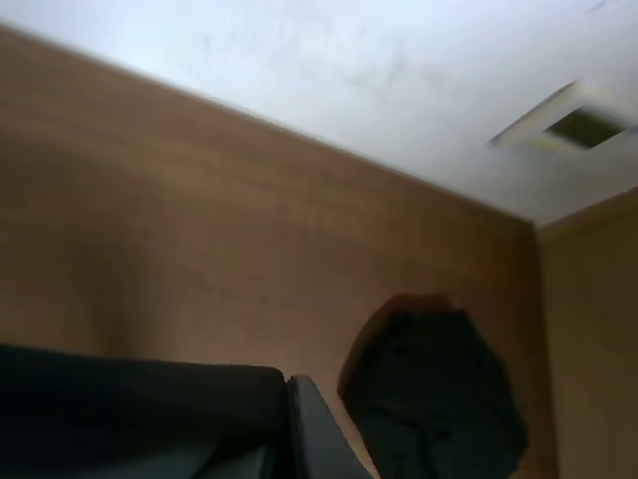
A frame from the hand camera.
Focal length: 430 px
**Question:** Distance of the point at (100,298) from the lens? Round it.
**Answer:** approx. 46 centimeters

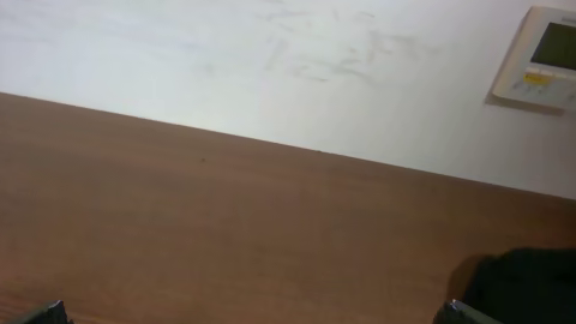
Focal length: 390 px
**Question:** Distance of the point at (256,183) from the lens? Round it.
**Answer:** approx. 50 centimeters

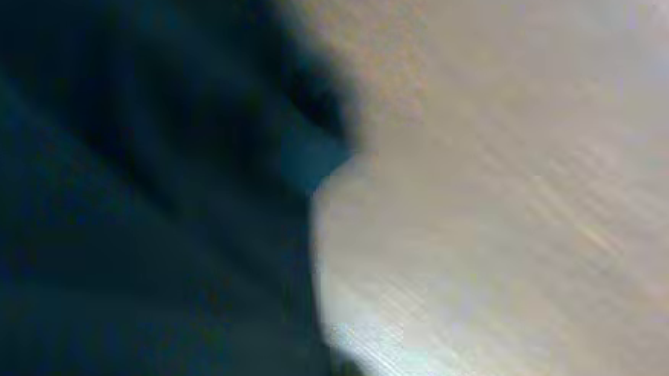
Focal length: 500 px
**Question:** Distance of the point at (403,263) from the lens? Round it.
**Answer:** approx. 21 centimeters

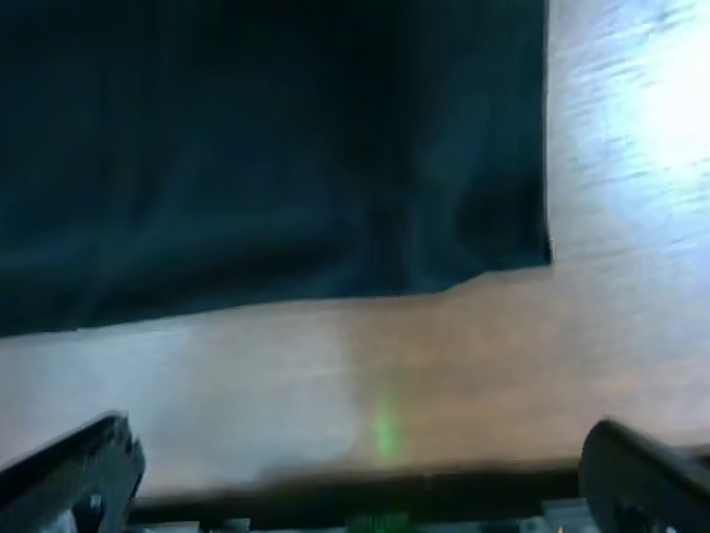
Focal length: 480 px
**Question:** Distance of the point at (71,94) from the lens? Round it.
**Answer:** approx. 12 centimeters

